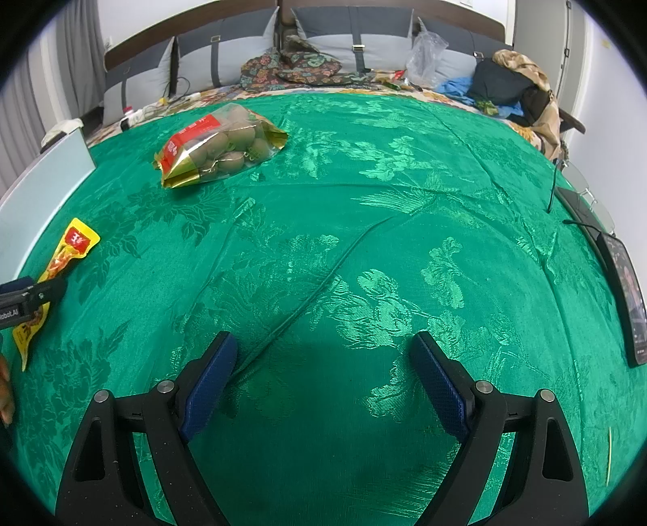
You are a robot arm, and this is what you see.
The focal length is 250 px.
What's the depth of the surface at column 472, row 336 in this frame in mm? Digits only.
115
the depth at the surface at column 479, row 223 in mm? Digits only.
168
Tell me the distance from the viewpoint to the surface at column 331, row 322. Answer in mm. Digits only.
125
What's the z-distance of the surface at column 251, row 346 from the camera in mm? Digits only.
117
